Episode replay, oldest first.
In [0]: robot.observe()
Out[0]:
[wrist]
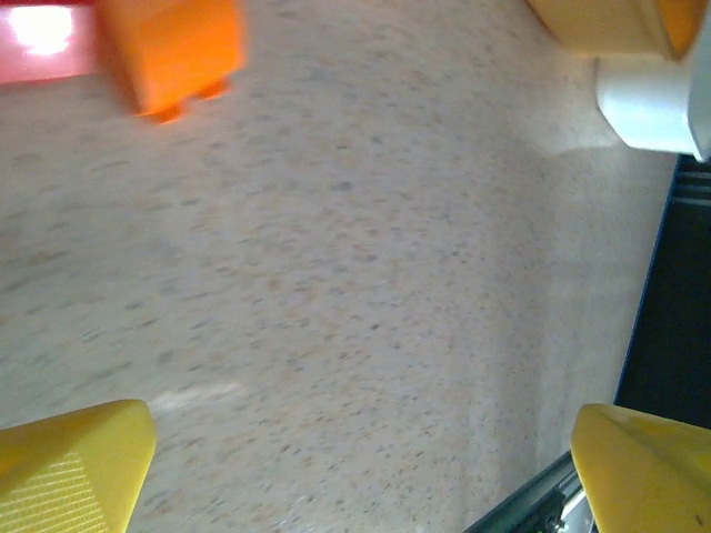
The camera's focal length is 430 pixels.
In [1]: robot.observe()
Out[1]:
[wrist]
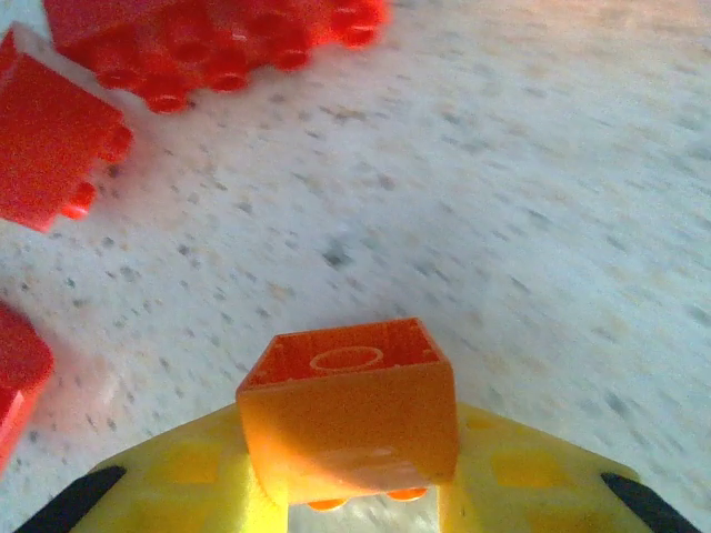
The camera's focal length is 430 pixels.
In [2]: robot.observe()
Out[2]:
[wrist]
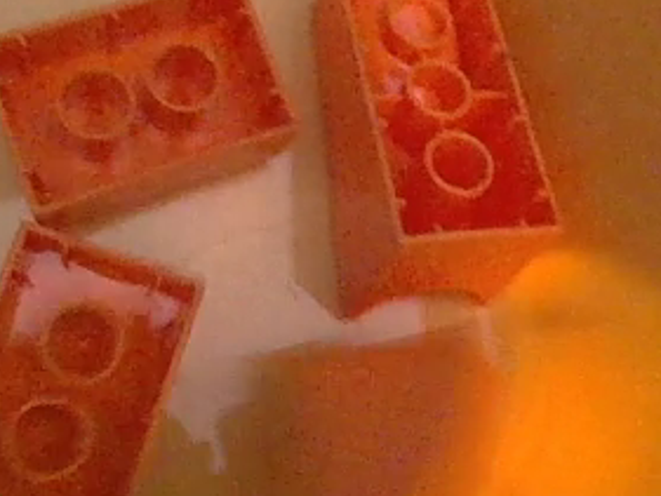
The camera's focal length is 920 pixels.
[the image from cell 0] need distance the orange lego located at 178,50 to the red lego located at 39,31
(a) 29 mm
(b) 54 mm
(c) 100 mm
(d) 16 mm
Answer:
(a) 29 mm
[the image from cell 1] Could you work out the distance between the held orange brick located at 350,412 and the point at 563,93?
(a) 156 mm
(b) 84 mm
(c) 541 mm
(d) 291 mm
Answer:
(b) 84 mm
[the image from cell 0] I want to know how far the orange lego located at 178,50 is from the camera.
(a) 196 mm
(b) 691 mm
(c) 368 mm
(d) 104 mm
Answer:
(d) 104 mm
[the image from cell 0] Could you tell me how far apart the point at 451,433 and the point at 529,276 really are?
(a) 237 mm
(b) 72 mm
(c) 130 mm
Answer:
(c) 130 mm
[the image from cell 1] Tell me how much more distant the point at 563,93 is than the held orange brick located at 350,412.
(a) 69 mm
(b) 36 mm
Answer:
(b) 36 mm
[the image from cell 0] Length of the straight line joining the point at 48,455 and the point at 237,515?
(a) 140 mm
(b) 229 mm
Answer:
(a) 140 mm
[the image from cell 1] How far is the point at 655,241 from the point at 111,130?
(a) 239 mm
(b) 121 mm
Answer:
(b) 121 mm
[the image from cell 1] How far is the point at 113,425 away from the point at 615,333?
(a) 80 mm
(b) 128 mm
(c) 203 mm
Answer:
(b) 128 mm
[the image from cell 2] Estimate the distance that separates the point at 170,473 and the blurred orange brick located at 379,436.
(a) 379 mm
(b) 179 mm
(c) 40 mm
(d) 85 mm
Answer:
(c) 40 mm
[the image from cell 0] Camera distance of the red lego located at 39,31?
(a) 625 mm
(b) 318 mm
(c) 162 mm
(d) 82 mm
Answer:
(d) 82 mm
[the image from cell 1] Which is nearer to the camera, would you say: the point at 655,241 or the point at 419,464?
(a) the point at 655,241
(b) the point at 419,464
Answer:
(b) the point at 419,464
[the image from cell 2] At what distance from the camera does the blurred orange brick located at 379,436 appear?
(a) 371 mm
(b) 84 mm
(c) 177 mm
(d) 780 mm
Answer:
(c) 177 mm
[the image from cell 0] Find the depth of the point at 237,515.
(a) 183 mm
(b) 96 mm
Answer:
(a) 183 mm
